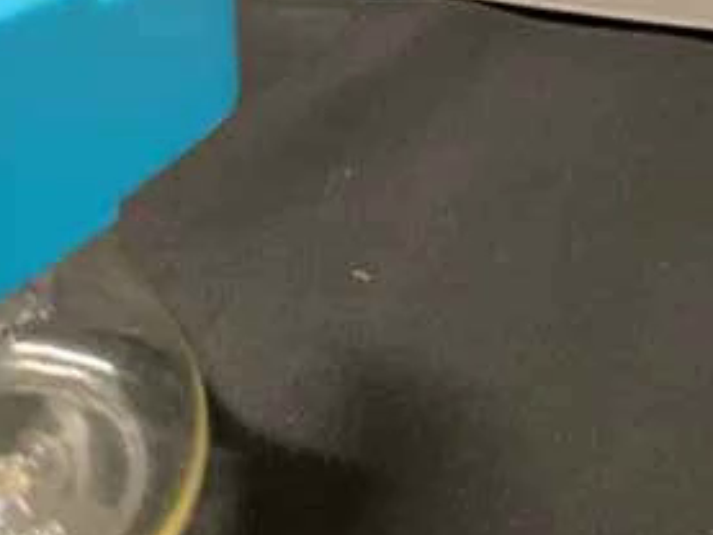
Give me the range from the camera to point (678, 163). In mm, please.
Answer:
299
I want to know how far point (619, 369) is from the camera. In mm, please.
Answer:
254
Could you estimate how far point (189, 276) is from the camera? In mm, please.
Answer:
267
Please identify which of point (405, 258) and point (307, 11) is nearest the camera.
Answer:
point (405, 258)
Point (341, 168) is how far from the camera? In mm, please.
Answer:
294
What distance separates point (379, 106) from the camera? In mm, please.
Answer:
310
